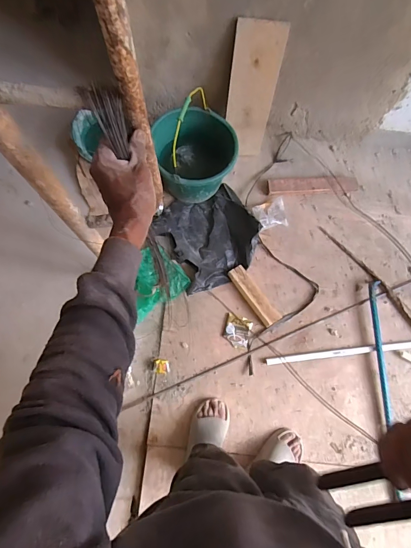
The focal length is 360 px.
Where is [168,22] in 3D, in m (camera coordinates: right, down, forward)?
(-0.109, -0.730, 1.044)

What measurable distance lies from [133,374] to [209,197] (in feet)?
2.253

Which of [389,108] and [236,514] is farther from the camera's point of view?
[389,108]

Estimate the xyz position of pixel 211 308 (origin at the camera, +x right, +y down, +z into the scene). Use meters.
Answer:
(0.022, 0.118, 1.243)

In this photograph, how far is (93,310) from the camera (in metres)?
0.348

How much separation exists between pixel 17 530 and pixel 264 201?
50.12 inches

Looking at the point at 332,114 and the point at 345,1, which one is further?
the point at 332,114

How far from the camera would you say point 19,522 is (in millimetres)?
193

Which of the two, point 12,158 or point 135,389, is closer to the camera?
point 12,158

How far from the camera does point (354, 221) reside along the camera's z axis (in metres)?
1.321

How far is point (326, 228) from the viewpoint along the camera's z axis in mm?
1348

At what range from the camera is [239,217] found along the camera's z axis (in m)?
1.310

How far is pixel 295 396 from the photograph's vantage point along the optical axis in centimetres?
120.8

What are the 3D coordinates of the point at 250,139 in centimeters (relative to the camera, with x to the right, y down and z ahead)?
(16.4, -49.5, 132.6)

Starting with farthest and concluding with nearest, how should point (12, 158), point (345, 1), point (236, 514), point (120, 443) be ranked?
point (120, 443) > point (345, 1) > point (12, 158) > point (236, 514)

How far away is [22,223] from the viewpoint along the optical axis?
125.9 cm

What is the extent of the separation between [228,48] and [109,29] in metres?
0.895

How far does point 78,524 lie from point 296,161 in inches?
55.09

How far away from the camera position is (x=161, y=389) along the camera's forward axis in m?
1.189

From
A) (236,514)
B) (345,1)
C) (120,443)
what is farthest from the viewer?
(120,443)

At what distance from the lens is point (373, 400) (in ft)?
3.919

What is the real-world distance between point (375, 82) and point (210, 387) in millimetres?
1125

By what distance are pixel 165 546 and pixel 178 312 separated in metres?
0.987
